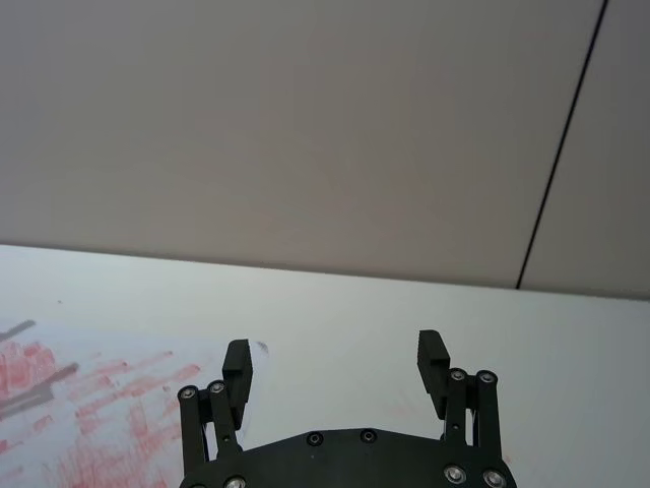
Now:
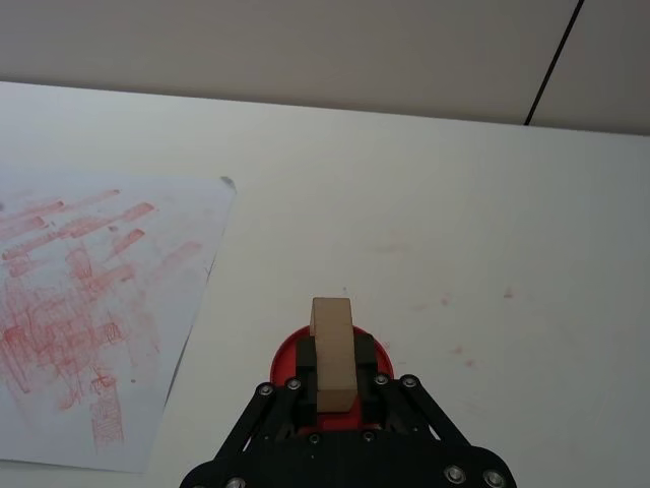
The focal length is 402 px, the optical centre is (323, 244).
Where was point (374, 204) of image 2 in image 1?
[386, 368]
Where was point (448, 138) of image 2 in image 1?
[449, 305]
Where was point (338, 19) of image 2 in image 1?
[354, 213]
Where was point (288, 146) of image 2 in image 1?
[313, 312]
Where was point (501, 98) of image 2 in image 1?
[492, 270]
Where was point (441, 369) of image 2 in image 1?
out of view
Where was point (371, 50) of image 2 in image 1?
[381, 234]
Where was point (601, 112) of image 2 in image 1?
[580, 282]
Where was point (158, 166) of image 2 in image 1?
[205, 329]
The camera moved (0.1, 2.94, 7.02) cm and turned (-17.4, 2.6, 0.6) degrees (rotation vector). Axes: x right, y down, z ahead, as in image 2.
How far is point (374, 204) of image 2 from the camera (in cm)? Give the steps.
In image 1: (386, 368)
Lens distortion: small
Without the rotation = (386, 368) rotated by (17.4, -2.6, -0.6) degrees = (366, 241)
Shift in y = 241 - 204 = 37 px
Pixels from centre = 241 - 244 = -3 px
Depth = (focal length * move down - pixels from centre * move ahead) / shift = (402 * 2.94 - (-3) * 7.02) / 37 = (1181.88 - (-21.06)) / 37 = 1202.94 / 37 = 32.5 cm
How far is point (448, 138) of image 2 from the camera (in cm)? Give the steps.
In image 1: (449, 305)
Lens distortion: small
Without the rotation = (449, 305) rotated by (17.4, -2.6, -0.6) degrees = (429, 181)
Shift in y = 181 - 138 = 43 px
Pixels from centre = 181 - 244 = -63 px
Depth = (focal length * move down - pixels from centre * move ahead) / shift = (402 * 2.94 - (-63) * 7.02) / 43 = (1181.88 - (-442.26)) / 43 = 1624.14 / 43 = 37.8 cm
